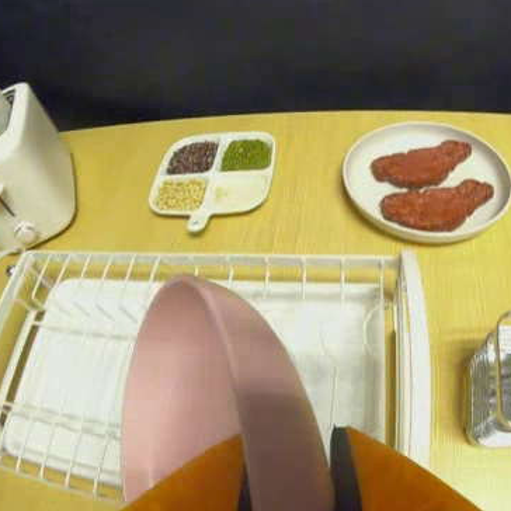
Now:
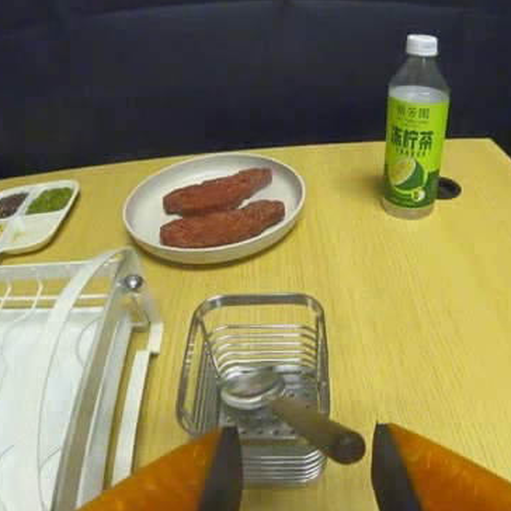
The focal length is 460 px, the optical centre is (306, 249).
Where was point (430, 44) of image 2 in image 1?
out of view
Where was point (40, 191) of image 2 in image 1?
[228, 142]
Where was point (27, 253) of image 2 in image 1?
[237, 216]
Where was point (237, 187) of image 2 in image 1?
[442, 160]
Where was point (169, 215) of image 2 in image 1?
[383, 185]
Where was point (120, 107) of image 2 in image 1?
[304, 58]
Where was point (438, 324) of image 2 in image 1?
out of view
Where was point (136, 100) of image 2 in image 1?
[322, 53]
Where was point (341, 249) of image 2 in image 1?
out of view
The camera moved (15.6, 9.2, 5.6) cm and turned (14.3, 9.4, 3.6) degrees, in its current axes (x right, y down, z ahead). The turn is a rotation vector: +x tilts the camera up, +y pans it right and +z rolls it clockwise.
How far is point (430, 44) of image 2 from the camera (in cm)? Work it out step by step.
Same point in image 1: out of view, so can't triangulate
Estimated depth: about 37.4 cm
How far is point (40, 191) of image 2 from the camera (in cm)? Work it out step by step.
Same point in image 1: (228, 142)
Lens distortion: too large to triangulate
Estimated depth: about 55.4 cm
